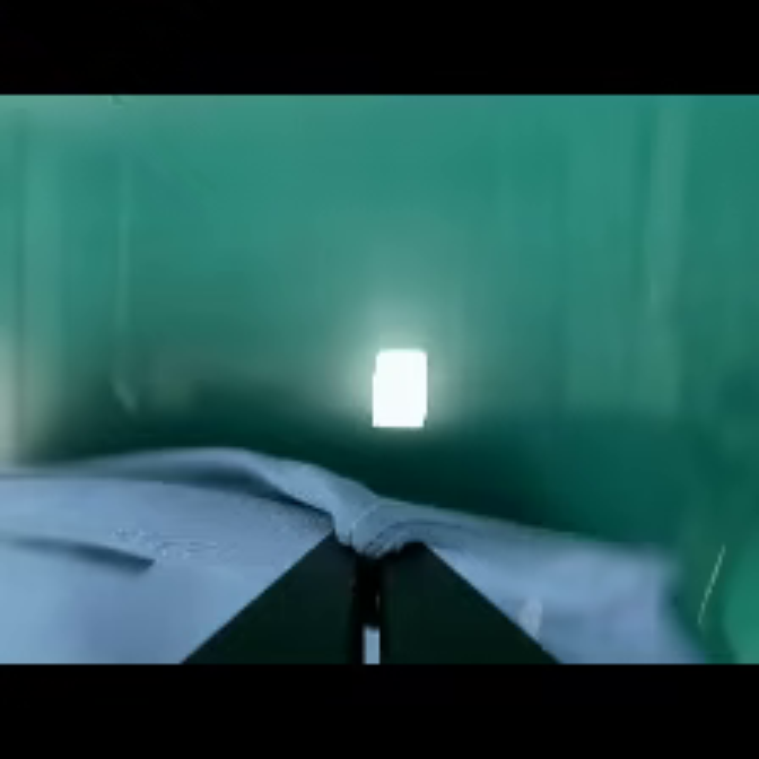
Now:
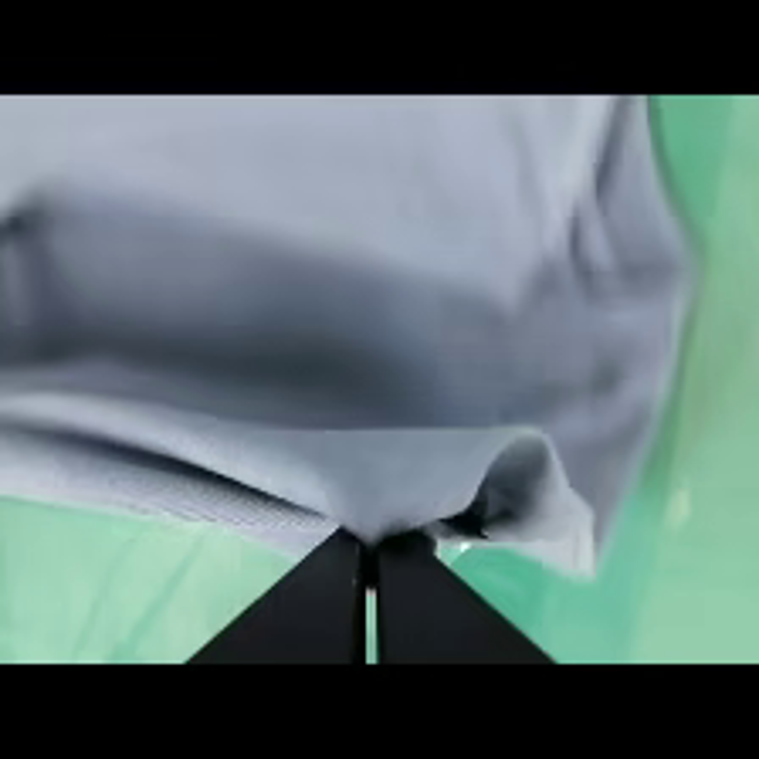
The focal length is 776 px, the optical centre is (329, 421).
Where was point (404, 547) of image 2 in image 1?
on the gripper
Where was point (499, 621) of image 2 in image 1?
on the gripper
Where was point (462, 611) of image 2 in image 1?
on the gripper
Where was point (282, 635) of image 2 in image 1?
on the gripper
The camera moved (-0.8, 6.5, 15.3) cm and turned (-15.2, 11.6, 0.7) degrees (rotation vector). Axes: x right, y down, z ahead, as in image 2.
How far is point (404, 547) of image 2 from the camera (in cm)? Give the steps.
In image 1: it moves with the camera, so can't triangulate
Depth ≈ 14.7 cm
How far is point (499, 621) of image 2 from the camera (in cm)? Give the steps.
In image 1: it moves with the camera, so can't triangulate
Depth ≈ 11.8 cm
